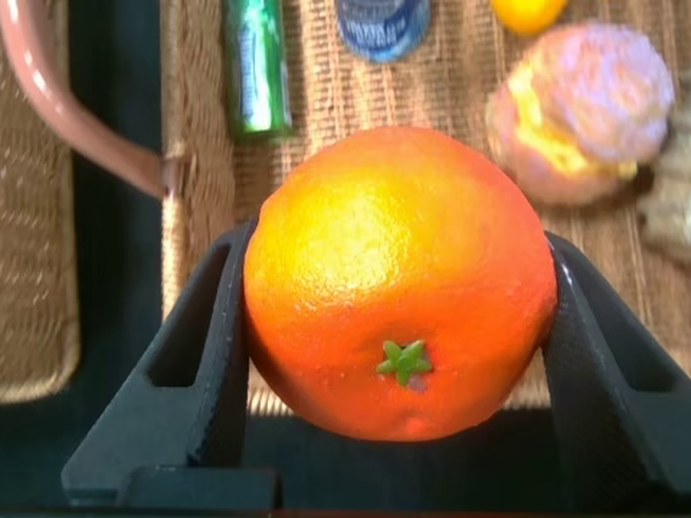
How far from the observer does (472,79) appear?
0.812 feet

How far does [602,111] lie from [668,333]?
119mm

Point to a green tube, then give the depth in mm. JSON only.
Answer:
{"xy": [254, 65], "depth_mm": 238}

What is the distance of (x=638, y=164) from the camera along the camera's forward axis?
19.6 cm

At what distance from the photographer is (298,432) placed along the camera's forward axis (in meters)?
0.244

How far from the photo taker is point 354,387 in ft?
0.319

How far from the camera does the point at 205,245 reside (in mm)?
211

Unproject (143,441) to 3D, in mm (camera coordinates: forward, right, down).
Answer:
(73, -31, 28)

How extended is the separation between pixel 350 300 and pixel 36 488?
0.864 feet

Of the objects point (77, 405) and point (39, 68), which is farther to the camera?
point (77, 405)

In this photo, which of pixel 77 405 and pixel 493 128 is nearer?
pixel 493 128

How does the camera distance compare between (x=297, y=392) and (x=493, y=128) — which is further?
(x=493, y=128)

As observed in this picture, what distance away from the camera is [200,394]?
0.264 ft

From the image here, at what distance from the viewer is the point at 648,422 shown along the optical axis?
75mm

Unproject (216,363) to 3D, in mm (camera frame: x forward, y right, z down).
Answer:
(87, -24, 19)

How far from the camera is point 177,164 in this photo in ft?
0.625

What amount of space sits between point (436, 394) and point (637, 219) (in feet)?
0.632
